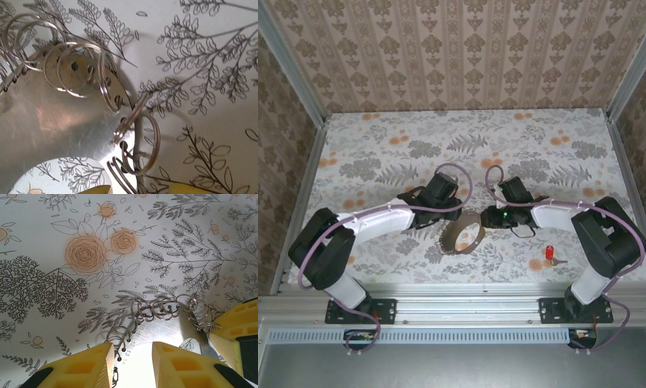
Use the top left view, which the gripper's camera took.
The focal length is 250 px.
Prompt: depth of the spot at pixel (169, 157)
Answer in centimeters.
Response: It's 9.5 cm away.

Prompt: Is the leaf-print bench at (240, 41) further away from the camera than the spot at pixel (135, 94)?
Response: No.

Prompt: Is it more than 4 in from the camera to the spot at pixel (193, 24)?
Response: No.

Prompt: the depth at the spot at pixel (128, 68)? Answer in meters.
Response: The depth is 0.102 m.

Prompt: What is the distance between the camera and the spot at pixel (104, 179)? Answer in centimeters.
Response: Close to 11.3 cm.

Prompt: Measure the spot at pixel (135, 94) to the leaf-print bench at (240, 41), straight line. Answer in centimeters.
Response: Approximately 4.2 cm.

